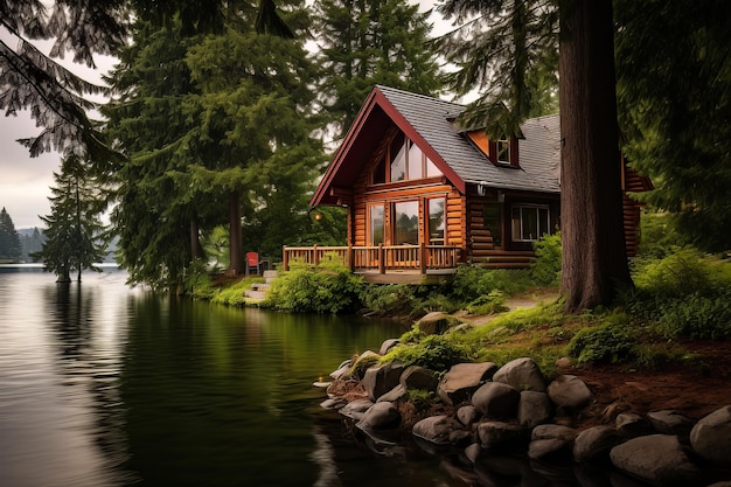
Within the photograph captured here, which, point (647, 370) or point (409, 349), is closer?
point (647, 370)

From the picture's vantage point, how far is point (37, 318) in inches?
874

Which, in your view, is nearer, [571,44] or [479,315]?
[571,44]

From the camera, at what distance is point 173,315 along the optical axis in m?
22.9

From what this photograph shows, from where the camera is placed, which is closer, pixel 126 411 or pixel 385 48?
pixel 126 411

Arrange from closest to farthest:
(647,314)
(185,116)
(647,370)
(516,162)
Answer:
1. (647,370)
2. (647,314)
3. (516,162)
4. (185,116)

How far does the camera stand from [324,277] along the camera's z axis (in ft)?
76.2

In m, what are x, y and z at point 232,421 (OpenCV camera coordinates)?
(-1.69, 2.27, 8.03)

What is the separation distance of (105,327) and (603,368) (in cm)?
1574

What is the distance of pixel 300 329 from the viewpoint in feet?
58.2

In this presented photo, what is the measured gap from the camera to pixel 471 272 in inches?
834

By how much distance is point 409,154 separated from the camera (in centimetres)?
2428

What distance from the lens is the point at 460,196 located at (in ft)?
74.0

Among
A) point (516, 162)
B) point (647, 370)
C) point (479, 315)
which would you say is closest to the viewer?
point (647, 370)

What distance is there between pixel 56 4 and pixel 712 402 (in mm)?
9618

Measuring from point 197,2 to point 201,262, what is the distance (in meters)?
25.4

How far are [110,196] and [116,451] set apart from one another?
30.0 m

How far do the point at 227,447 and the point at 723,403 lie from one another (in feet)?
17.1

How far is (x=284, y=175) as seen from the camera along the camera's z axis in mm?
30094

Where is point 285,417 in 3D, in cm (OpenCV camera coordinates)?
(-105, 228, 823)

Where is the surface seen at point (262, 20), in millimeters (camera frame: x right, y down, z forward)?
(-1491, -3219, 9070)

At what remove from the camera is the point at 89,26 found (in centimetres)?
917

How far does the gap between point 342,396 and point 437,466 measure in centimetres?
309
